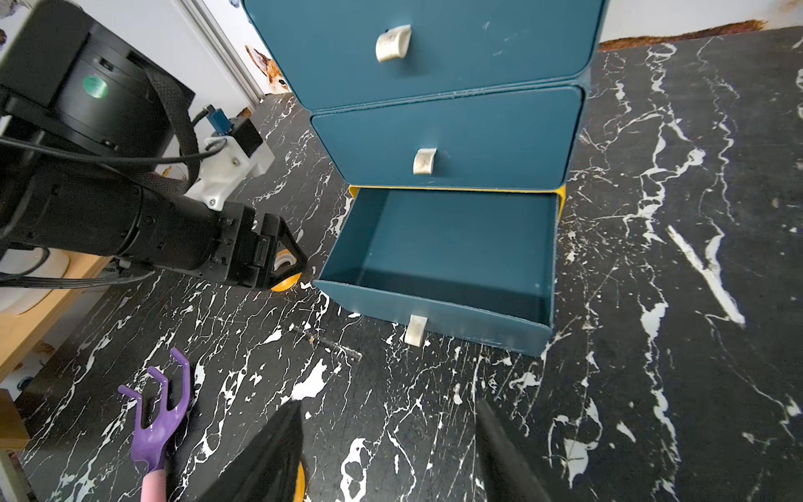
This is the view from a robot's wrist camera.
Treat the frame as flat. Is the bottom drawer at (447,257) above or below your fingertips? above
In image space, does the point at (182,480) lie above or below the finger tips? below
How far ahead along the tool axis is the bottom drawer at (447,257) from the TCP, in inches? 7.7
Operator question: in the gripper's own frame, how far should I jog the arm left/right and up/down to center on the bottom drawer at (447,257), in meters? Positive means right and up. +0.057, -0.043
